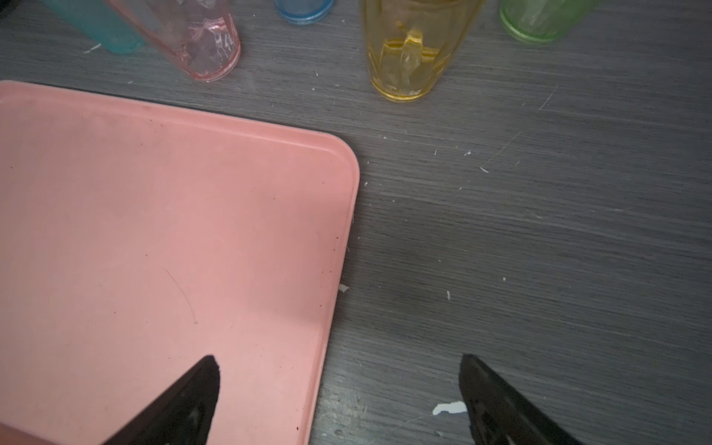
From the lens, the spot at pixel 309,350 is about 0.184 metres away.
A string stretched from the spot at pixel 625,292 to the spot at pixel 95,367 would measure 0.397 metres.
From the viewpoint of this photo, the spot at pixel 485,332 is 0.176 metres away.
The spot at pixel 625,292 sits 0.173 metres from the camera.
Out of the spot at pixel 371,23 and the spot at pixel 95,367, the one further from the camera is the spot at pixel 95,367.
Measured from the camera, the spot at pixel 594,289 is 0.175 metres away.
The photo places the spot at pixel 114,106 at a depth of 0.235 metres.
